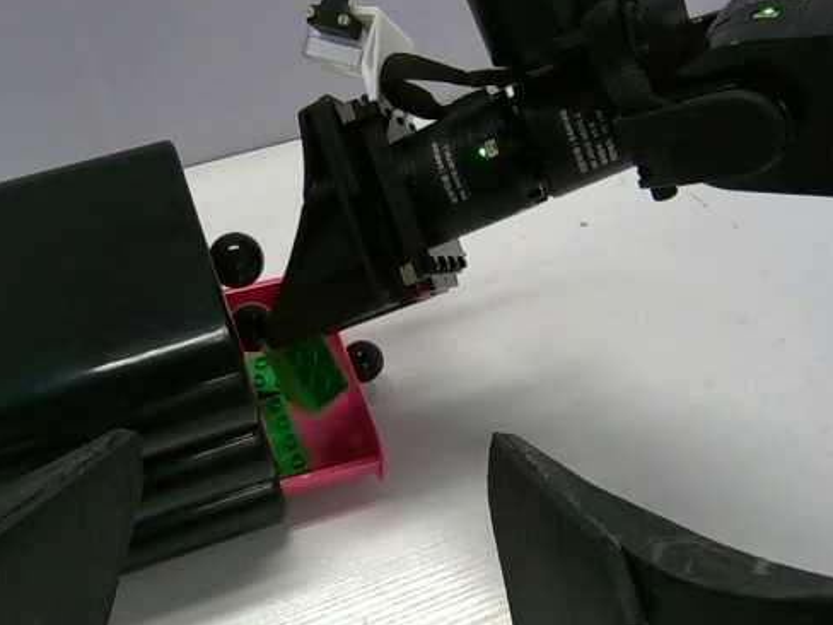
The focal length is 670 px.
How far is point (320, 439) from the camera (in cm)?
45.9
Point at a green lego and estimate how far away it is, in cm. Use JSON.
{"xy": [308, 369], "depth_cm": 37.8}
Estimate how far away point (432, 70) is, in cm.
30.8
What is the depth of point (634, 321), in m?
0.519
